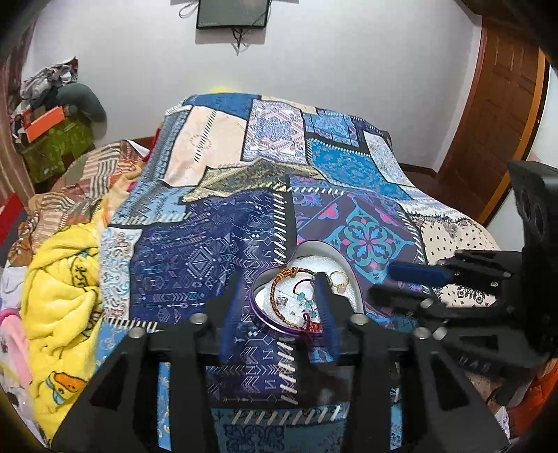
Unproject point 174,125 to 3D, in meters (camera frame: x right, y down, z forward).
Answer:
(-0.266, -0.249, 0.452)

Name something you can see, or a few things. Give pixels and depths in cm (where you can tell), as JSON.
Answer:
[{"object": "wooden door", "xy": [495, 115]}, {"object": "patchwork bedspread", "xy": [195, 251], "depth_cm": 21.0}, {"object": "braided orange bracelet", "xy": [276, 289]}, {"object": "yellow blanket", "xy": [59, 289]}, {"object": "purple heart-shaped tin", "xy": [262, 320], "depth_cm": 15.2}, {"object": "gold ring", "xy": [338, 279]}]

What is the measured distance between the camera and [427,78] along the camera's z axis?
1104 mm

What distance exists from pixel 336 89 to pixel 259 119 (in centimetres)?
96.3

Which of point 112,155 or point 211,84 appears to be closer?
point 112,155

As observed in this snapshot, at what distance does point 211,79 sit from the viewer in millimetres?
1037

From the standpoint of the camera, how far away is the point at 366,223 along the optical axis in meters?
0.264

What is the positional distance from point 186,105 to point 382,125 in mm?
1491

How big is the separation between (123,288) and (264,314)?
0.193 metres

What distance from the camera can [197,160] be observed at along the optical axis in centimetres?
42.4

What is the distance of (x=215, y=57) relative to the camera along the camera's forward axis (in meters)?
0.938

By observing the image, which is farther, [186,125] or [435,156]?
[435,156]

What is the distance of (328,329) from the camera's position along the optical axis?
0.082m

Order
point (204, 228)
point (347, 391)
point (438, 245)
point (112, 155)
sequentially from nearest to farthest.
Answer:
point (347, 391), point (204, 228), point (438, 245), point (112, 155)

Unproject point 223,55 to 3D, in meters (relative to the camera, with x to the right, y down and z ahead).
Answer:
(-0.331, -0.997, 0.938)

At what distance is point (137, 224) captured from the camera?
0.259m

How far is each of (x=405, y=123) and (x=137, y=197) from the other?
188.2 centimetres

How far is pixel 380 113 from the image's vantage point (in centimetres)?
134.5
